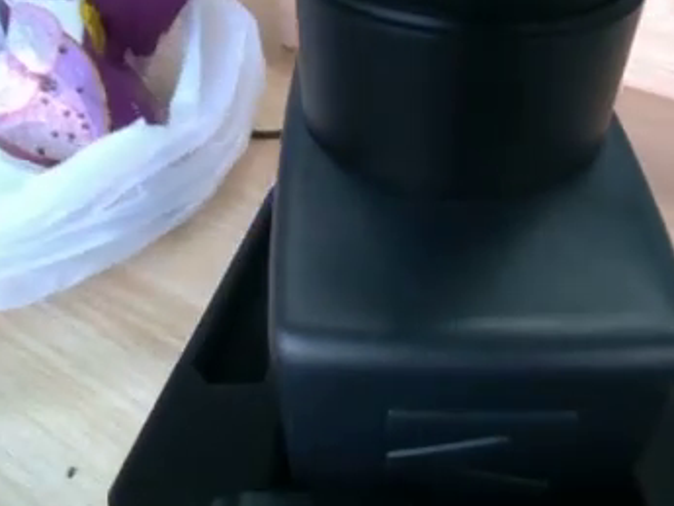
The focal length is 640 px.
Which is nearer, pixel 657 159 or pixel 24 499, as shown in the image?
pixel 24 499

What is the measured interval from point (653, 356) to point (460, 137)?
1.06 inches

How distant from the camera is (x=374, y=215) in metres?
0.066

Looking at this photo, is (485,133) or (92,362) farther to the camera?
(92,362)

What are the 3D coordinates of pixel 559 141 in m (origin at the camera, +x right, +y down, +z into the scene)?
(0.023, -0.011, 0.063)

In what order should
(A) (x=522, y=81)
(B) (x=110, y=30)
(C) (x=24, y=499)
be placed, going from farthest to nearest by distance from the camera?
(B) (x=110, y=30) → (C) (x=24, y=499) → (A) (x=522, y=81)

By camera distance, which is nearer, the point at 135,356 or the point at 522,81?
the point at 522,81

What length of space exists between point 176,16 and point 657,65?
14.19 inches

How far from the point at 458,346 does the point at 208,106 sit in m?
0.318

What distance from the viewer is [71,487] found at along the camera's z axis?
263 millimetres

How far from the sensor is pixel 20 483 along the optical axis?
0.264 m

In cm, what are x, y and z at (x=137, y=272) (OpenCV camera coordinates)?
(-10.6, 1.0, 35.0)

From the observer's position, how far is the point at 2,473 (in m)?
0.267

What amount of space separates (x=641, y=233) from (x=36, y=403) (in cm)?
28.7

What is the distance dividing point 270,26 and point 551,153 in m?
0.561

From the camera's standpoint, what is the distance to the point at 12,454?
0.273m

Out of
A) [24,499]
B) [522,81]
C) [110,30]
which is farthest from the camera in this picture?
[110,30]

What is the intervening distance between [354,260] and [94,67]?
328 millimetres

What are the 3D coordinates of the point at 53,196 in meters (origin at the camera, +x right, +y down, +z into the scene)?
(-0.126, -0.026, 0.291)

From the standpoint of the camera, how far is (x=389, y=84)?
0.197 ft

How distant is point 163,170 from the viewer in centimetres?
33.0

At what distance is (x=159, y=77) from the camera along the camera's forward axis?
42.3 cm

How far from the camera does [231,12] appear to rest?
42.0 cm
